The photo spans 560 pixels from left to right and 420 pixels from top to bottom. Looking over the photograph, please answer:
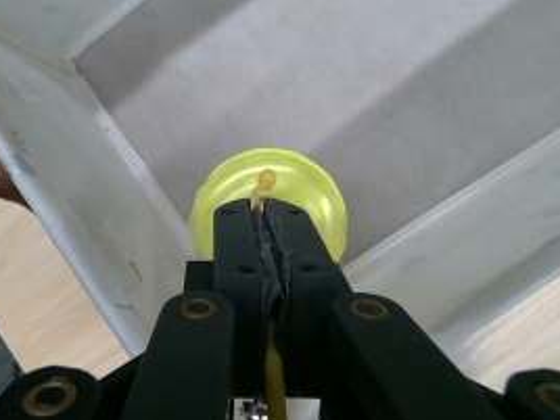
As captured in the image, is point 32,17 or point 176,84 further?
point 176,84

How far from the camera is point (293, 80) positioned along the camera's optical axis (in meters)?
0.349

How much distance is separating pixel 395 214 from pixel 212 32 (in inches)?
7.74

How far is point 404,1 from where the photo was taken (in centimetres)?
34.7

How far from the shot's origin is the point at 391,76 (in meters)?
0.348

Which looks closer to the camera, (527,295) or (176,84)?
(527,295)

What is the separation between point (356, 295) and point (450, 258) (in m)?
0.172

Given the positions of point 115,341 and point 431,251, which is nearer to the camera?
point 431,251

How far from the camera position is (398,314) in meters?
0.076

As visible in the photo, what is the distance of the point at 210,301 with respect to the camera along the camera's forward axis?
7.6cm

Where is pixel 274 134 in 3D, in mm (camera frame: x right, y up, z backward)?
(-5, 57, -349)

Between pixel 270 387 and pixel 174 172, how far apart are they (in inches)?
11.32

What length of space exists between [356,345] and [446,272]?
167 millimetres

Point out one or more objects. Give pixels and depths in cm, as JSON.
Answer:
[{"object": "bin wall", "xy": [57, 164], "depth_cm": 20.1}]

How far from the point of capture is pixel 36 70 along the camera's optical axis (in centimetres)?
27.8

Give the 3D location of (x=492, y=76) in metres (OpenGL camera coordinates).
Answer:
(0.149, 0.095, -0.346)

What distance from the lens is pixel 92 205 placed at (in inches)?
8.21

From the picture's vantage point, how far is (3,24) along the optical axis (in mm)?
256
